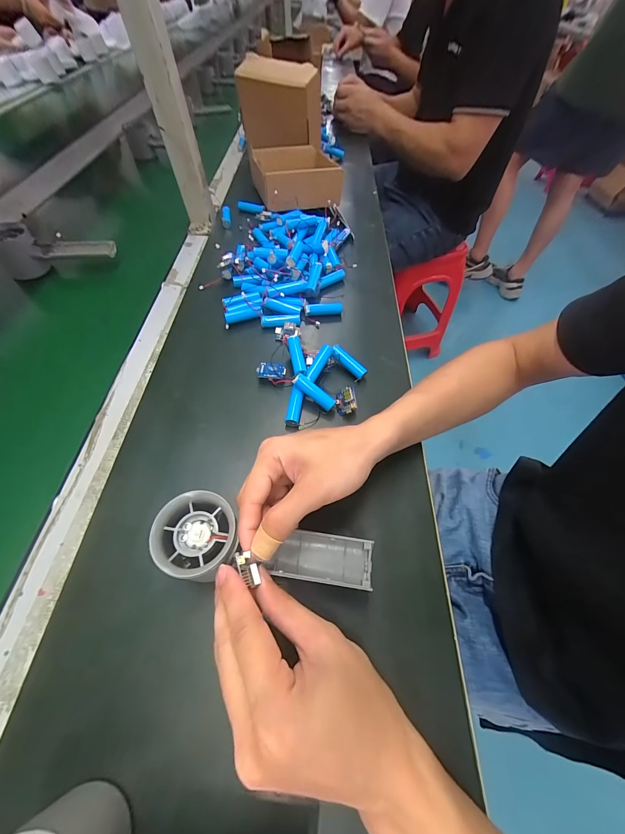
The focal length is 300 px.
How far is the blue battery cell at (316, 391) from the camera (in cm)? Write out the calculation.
Opposite edges: (295, 377), (333, 408)
Physical size: about 5.3 cm
Size in pixels = sqrt((333 - 295)^2 + (408 - 377)^2) = 49 px
Distance = focal length * physical size / size in pixels = 300 * 5.3 / 49 = 32.4 cm
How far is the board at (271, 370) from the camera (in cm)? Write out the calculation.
Opposite edges: (256, 370), (286, 372)
Physical size: about 3.4 cm
Size in pixels = sqrt((286 - 256)^2 + (372 - 370)^2) = 30 px
Distance = focal length * physical size / size in pixels = 300 * 3.4 / 30 = 34.0 cm
